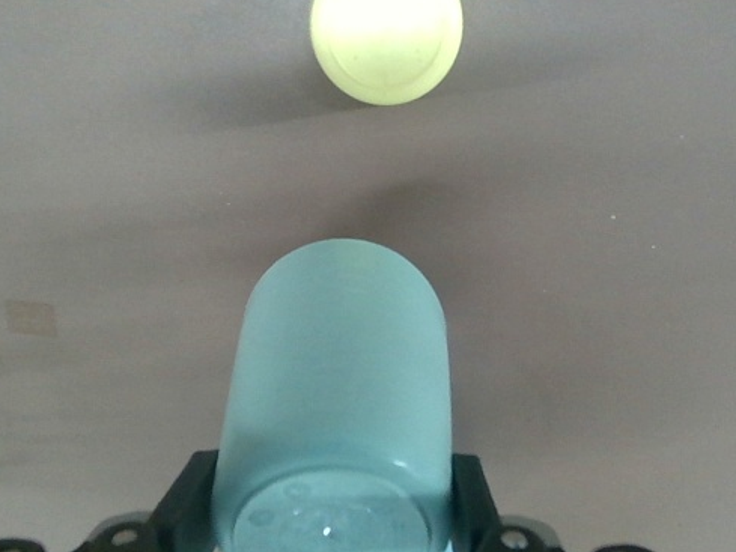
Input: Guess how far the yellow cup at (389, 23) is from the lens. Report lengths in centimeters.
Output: 20.9 cm or so.
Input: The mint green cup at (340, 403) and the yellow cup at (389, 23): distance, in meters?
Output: Approximately 0.143 m.
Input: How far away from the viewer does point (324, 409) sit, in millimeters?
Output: 131 mm.
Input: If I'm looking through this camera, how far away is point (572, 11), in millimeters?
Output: About 286 mm.
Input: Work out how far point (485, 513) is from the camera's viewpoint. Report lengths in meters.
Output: Point (485, 513) sits about 0.124 m away.
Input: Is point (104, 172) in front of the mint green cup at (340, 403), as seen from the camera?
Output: no
